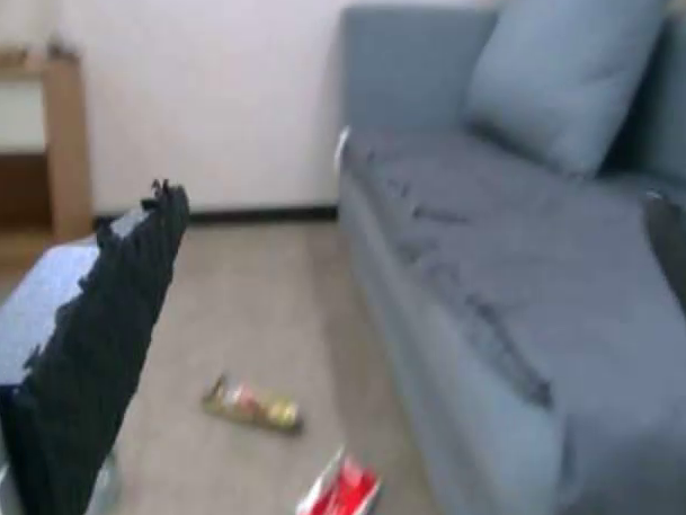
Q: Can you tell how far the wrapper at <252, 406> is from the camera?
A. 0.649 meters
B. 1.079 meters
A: B
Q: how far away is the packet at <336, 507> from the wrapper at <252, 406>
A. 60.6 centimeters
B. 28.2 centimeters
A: B
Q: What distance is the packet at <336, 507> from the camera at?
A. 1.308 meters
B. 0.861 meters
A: B
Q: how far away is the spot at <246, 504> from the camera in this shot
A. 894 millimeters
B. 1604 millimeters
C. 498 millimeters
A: A
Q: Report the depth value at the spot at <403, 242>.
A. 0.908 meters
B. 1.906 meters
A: A
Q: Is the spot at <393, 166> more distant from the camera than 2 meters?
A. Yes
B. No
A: B
